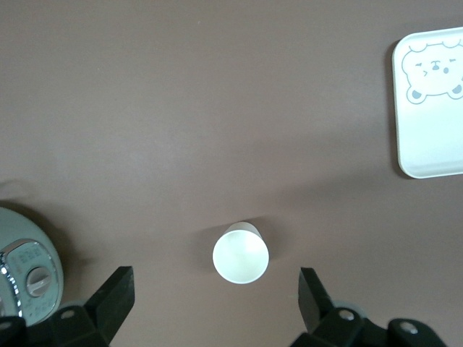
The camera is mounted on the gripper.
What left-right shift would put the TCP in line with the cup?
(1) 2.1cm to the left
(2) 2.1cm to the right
2
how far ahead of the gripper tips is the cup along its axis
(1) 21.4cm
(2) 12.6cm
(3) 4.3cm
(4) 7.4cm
1
